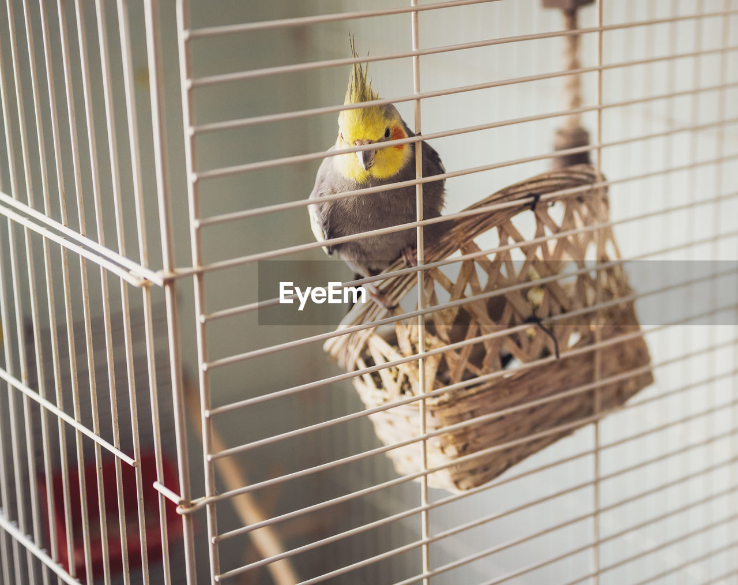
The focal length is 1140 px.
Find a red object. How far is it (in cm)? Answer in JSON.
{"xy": [113, 513], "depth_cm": 87.9}
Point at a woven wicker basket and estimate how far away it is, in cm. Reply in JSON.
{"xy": [508, 331], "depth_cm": 46.2}
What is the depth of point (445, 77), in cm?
93.0
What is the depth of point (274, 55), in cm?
107.7
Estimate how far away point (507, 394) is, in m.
0.49
